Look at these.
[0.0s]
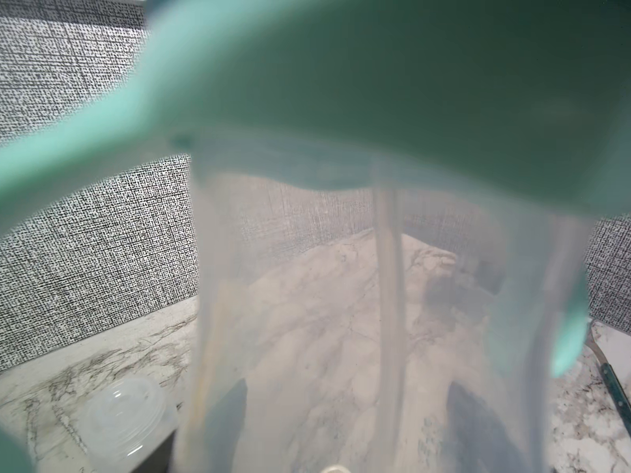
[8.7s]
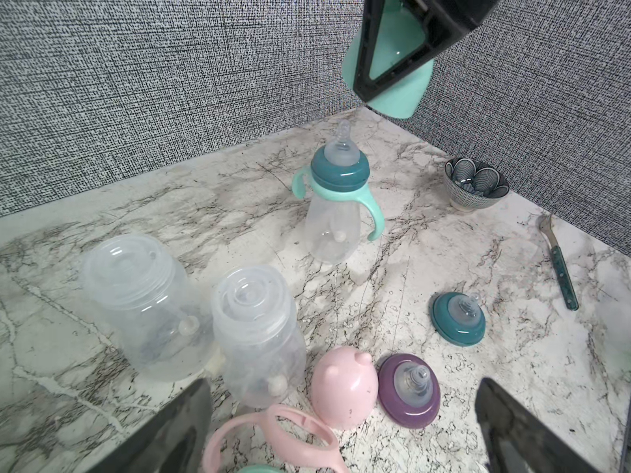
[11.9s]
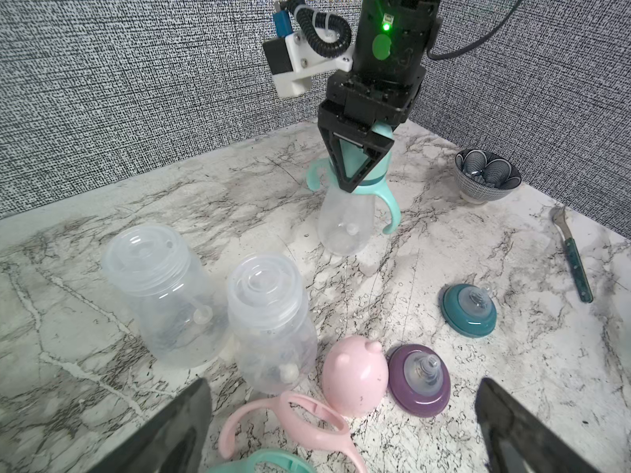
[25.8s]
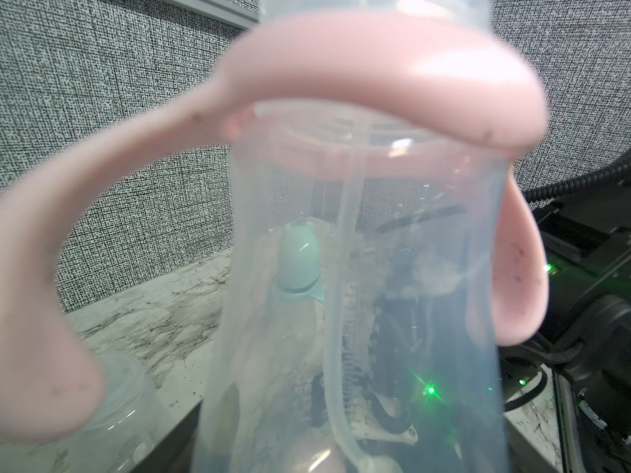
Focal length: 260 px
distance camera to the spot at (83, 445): 0.204 meters
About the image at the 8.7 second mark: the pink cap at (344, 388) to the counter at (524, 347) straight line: 0.246 meters
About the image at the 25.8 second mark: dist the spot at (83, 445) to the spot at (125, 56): 0.510 meters
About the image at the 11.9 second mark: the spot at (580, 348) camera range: 0.294 meters
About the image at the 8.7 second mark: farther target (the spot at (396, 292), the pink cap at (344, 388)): The spot at (396, 292)
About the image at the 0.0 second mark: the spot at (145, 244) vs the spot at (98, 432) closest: The spot at (98, 432)
